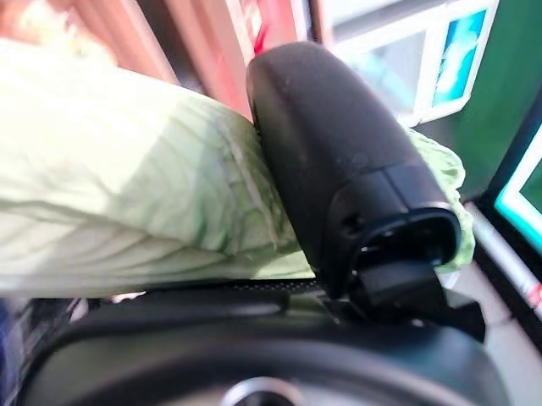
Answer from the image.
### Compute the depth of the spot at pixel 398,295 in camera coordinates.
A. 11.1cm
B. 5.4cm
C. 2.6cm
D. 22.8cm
B

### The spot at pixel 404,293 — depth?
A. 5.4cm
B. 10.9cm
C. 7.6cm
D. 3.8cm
A

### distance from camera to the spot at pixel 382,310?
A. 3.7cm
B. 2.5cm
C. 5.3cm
C

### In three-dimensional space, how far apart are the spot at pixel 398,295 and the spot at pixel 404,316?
0.5cm

